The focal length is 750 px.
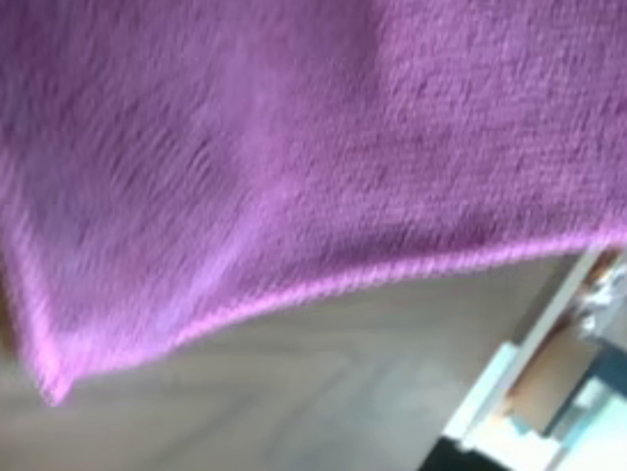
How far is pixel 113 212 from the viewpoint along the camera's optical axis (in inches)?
4.44

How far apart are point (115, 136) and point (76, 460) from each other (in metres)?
0.09

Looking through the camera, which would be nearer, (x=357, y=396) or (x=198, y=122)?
(x=198, y=122)

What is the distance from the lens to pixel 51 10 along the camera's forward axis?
88mm

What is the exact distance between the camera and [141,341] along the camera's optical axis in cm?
12.9

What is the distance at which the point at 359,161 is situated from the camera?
0.462ft

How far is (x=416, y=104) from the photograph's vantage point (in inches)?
5.50

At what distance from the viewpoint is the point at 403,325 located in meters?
0.36

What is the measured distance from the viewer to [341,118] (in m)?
0.14

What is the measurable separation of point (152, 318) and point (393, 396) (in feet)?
1.15

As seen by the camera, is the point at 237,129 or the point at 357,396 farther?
the point at 357,396

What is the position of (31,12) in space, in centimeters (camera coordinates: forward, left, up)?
(8.6, 3.4, 2.6)

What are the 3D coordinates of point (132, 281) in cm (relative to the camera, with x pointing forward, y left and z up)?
(12.0, 3.0, -0.8)

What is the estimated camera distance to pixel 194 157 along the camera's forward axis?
0.398ft

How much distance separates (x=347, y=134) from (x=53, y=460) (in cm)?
9.1

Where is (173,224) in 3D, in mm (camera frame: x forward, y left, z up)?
(122, 24, 2)

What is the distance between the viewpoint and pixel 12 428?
131mm

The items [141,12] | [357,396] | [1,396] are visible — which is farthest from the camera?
[357,396]

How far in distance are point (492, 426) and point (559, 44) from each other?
1.12 m

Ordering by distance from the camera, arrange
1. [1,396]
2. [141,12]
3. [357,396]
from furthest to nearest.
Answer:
[357,396] > [1,396] > [141,12]

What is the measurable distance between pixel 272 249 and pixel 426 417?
54.6cm

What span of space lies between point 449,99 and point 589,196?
3.2cm
